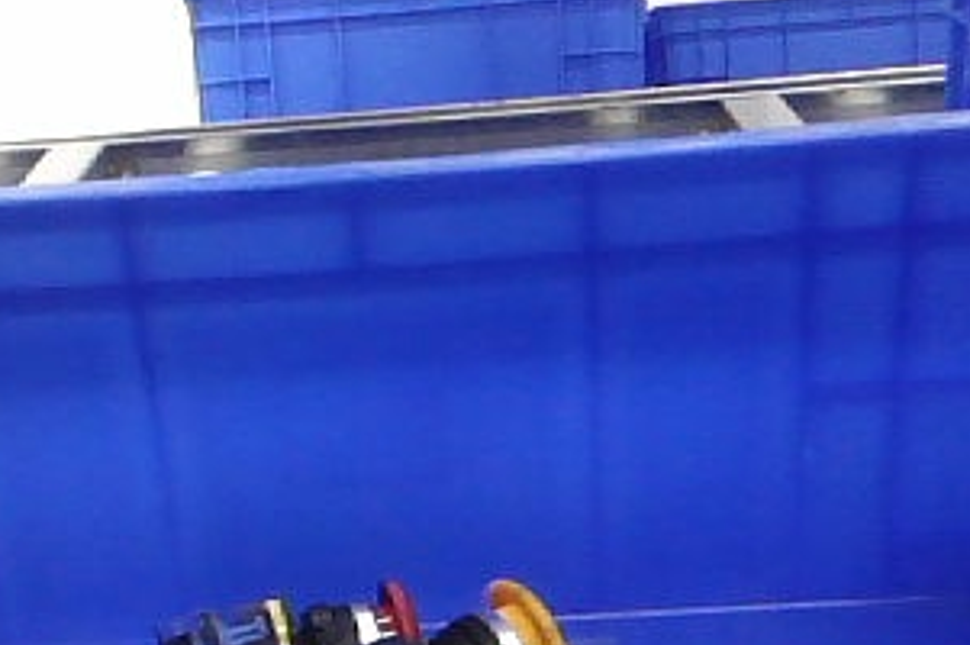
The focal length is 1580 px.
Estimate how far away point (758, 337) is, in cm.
49.1
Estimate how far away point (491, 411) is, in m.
0.50
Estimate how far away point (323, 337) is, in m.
0.49
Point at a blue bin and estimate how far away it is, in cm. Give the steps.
Pixel: (552, 30)
Edges: (199, 58), (642, 22)
Apparent size = √((642 − 199)² + (58 − 22)²) = 444 px
Actual size ≈ 42.5 cm
Depth = focal length × actual size ÷ apparent size = 1580 × 42.5 ÷ 444 = 151.2 cm
